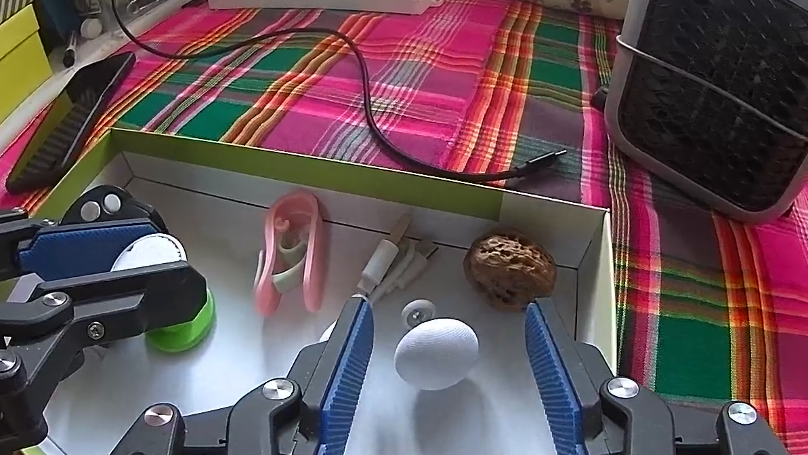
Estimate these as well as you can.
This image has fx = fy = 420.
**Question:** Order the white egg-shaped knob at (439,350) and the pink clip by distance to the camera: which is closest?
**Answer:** The white egg-shaped knob.

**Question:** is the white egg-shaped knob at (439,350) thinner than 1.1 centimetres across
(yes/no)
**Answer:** No.

